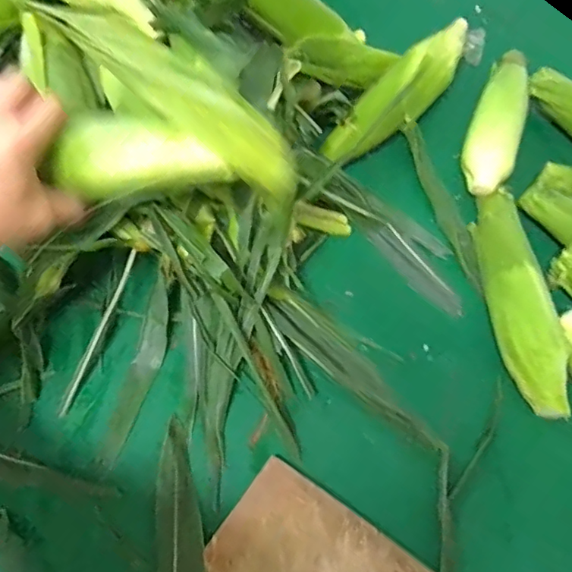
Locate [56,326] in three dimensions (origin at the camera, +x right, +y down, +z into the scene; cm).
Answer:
(-23.0, 4.1, 53.2)

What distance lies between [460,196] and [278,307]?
0.253 meters

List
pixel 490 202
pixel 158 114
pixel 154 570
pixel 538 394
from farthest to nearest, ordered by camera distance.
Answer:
pixel 490 202 → pixel 538 394 → pixel 154 570 → pixel 158 114

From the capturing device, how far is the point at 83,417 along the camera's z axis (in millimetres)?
500

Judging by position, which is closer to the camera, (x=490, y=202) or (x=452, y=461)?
(x=452, y=461)

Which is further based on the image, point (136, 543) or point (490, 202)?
point (490, 202)

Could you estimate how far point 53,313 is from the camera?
53.4 cm

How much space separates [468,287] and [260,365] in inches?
9.30

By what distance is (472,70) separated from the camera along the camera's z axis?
688 mm

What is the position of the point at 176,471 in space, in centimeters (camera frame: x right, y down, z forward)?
(-9.8, 16.5, 47.2)

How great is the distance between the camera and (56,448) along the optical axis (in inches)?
19.21

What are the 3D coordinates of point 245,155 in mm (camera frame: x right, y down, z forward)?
(-31, -100, 409)

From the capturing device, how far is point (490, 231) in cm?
54.7

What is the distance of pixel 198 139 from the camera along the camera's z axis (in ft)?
1.271

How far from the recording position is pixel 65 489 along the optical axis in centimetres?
47.5

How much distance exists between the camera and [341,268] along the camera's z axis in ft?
1.874

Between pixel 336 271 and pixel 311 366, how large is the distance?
4.29 inches

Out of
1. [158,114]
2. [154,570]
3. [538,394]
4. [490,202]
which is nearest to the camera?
[158,114]

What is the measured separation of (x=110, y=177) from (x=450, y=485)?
0.387 metres

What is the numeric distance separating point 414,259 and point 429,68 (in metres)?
0.237

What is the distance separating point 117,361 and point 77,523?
0.478 ft

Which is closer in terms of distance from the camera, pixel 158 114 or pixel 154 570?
pixel 158 114

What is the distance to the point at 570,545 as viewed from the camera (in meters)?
0.457
